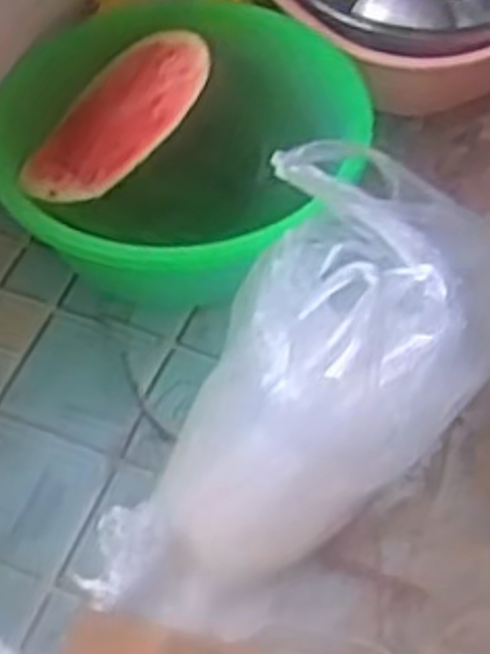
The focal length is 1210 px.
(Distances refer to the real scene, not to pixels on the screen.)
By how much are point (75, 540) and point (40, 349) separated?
0.512 feet

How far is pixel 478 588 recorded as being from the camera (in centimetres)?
78.8

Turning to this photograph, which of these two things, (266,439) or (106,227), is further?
(106,227)

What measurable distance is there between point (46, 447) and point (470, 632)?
11.87 inches

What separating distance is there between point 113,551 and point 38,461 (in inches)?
3.45

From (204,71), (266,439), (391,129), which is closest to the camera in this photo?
(266,439)

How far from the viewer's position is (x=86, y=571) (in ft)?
2.574

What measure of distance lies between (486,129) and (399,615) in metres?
0.441

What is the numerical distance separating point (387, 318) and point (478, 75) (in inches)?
17.00

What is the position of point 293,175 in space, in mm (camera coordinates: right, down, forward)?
(30, -93, 735)

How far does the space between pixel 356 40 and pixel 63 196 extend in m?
0.274

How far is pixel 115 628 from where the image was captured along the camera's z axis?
74.2cm

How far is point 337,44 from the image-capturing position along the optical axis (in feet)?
3.099

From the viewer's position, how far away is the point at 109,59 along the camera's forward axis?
36.35 inches

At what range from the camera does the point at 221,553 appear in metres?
0.766

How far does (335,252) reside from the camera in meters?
0.731

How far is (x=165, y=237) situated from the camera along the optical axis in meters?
0.832

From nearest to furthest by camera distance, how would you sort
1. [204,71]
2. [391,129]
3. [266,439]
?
1. [266,439]
2. [204,71]
3. [391,129]

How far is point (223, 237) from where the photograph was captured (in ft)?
2.679

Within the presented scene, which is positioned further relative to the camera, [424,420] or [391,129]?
[391,129]

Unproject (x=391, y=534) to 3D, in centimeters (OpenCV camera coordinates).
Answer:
(9.4, 13.4, 81.0)

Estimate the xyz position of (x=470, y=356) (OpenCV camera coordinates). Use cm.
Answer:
(13.4, 1.6, 73.7)

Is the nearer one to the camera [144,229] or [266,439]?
[266,439]
